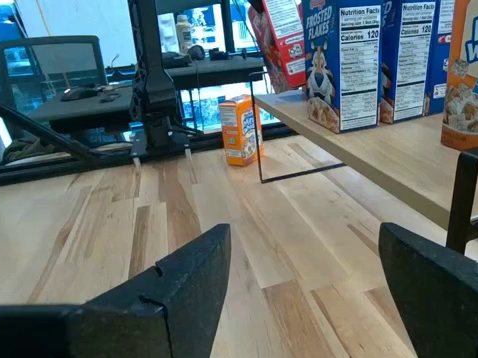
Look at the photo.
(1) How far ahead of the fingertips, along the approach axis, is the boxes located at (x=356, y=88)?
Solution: 19.1 centimetres.
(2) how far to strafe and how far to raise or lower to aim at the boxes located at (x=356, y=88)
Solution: Right: 5.7 centimetres, up: 3.2 centimetres.
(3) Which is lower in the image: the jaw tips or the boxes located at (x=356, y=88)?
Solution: The jaw tips.
